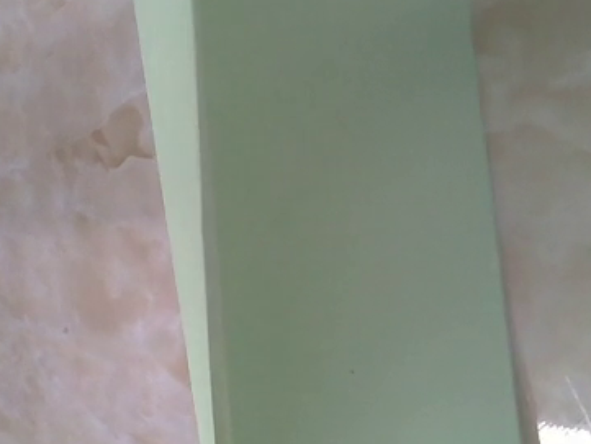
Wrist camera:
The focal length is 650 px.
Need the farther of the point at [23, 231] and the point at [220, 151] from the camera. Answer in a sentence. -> The farther one is the point at [23, 231].
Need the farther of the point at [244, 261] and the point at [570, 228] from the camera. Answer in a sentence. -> The farther one is the point at [570, 228].
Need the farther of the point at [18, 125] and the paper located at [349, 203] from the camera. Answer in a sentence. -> The farther one is the point at [18, 125].
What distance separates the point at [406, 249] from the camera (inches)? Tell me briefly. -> About 7.1 inches.
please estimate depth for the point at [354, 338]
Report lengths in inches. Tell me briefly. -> Maybe 6.7 inches.
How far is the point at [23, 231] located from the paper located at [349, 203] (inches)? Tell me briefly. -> Looks like 10.2 inches.
